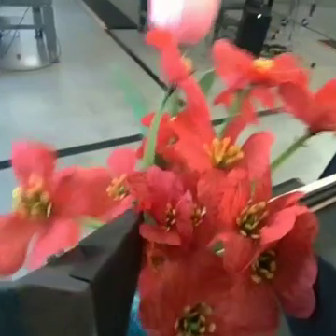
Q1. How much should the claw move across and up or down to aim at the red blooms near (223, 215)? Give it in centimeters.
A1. right by 0.3 / up by 1.4

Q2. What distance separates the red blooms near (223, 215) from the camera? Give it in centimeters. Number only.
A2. 8.6

